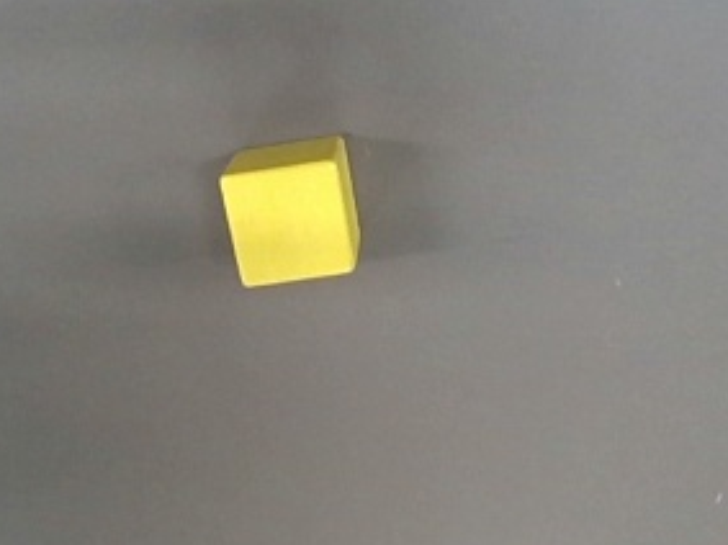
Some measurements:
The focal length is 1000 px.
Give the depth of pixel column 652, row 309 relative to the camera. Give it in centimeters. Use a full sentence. The depth of pixel column 652, row 309 is 46.8 centimeters.
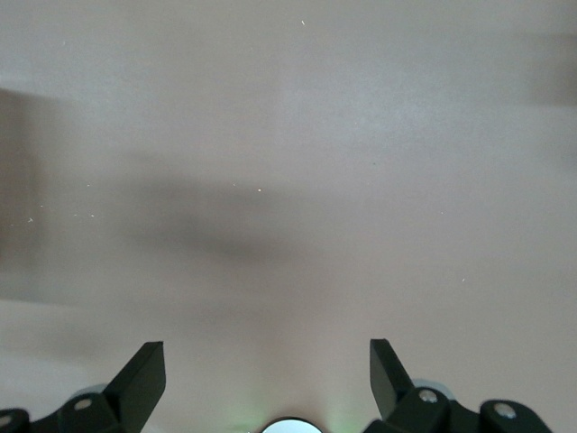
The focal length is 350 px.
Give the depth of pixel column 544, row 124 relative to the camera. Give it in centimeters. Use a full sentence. The depth of pixel column 544, row 124 is 54.8 centimeters.
